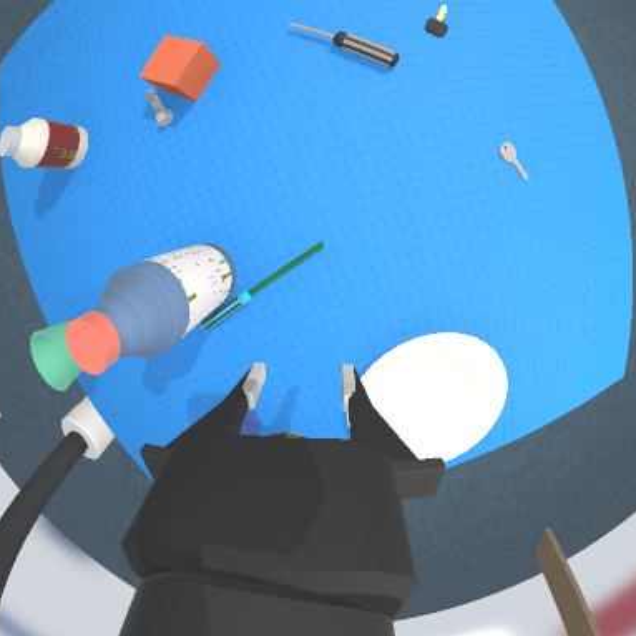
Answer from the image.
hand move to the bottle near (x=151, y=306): left 8.3 cm; up 4.3 cm; back 1.1 cm
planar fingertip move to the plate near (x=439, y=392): right 13.6 cm; down 9.5 cm
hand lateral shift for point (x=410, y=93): right 8.8 cm
